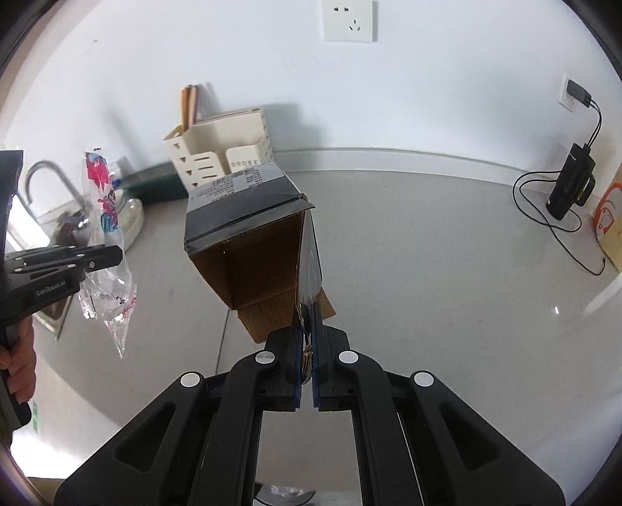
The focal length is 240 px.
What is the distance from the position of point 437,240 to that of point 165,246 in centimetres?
53.9

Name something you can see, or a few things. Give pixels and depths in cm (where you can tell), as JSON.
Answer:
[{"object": "empty box", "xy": [252, 241]}, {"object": "counter", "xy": [428, 253], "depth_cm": 37.4}]

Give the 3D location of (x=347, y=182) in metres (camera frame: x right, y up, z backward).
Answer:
(0.083, 0.158, -0.502)

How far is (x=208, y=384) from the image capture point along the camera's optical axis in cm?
7.0

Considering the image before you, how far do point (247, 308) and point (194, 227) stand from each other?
0.229ft

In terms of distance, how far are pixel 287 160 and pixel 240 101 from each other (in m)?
0.170

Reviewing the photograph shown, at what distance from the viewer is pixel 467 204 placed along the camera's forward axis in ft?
1.438

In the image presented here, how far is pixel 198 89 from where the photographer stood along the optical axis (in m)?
0.364

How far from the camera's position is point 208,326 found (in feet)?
1.083

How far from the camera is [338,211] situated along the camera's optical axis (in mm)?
447

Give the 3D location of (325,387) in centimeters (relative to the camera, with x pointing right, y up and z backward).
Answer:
(0.5, -4.4, -7.1)

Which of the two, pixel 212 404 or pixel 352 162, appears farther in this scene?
pixel 352 162

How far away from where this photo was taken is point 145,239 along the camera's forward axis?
0.462m

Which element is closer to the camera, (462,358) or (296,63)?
(462,358)

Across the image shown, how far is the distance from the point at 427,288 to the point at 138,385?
1.607 feet

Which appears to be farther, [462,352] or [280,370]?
[462,352]

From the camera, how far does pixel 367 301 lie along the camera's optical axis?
0.335 m

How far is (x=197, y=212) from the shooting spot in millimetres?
141
